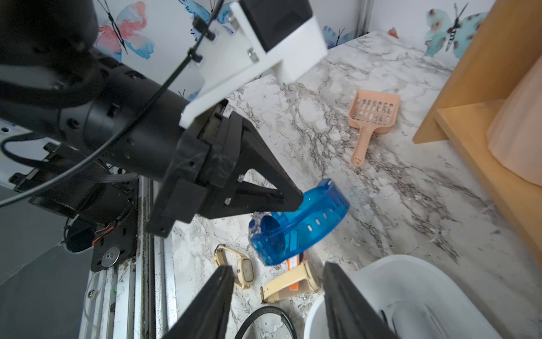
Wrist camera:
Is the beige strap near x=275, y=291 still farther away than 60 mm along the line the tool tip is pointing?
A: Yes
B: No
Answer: A: Yes
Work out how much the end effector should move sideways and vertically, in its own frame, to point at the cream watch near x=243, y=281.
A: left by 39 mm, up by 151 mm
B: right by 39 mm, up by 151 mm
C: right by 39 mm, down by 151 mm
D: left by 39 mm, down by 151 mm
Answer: D: left by 39 mm, down by 151 mm
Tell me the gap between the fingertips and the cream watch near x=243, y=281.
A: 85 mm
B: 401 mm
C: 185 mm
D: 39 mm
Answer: C: 185 mm
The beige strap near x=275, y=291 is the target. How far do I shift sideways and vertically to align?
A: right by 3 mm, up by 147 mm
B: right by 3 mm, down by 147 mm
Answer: B: right by 3 mm, down by 147 mm
